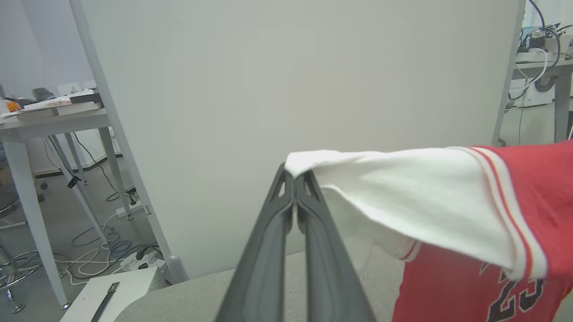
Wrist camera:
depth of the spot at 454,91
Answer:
65.4 cm
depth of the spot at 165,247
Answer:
73.7 cm
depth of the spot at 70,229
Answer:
142.9 cm
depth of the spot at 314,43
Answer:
55.7 cm
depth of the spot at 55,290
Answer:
82.1 cm
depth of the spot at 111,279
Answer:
77.8 cm
